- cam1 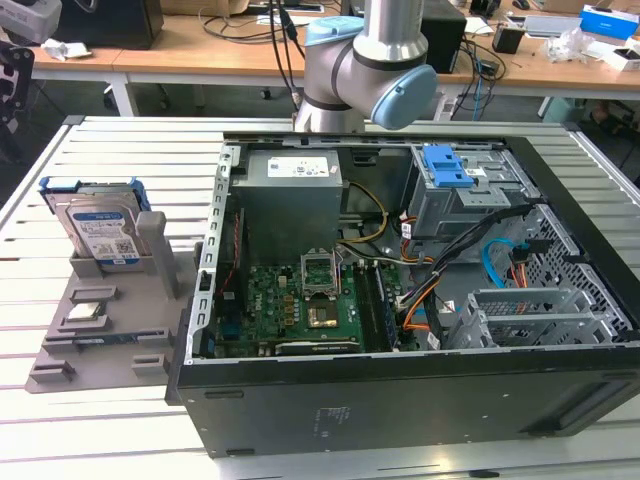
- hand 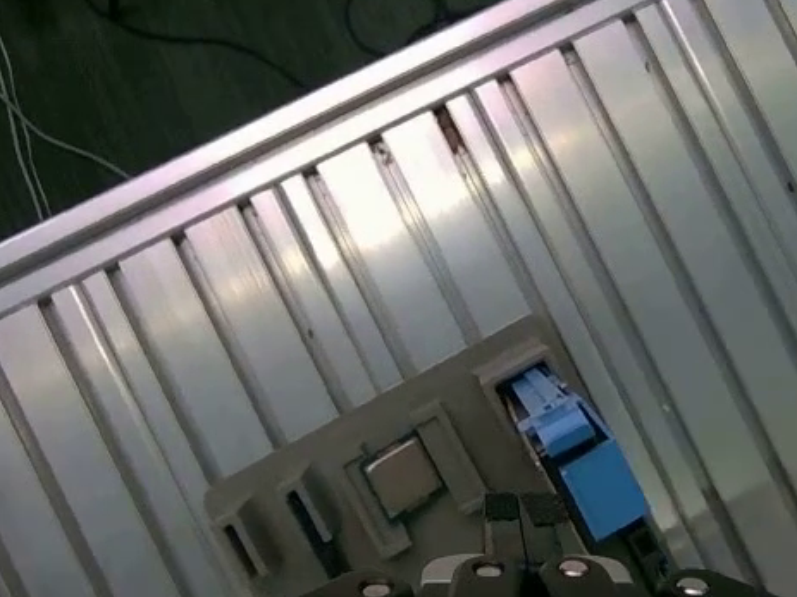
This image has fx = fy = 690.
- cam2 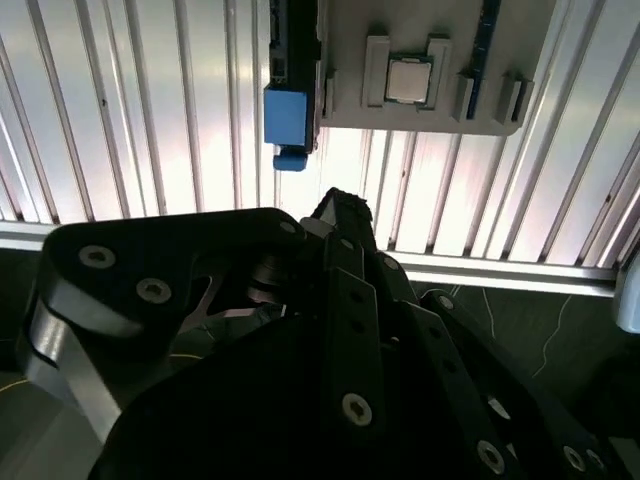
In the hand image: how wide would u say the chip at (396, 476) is 1.3 inches
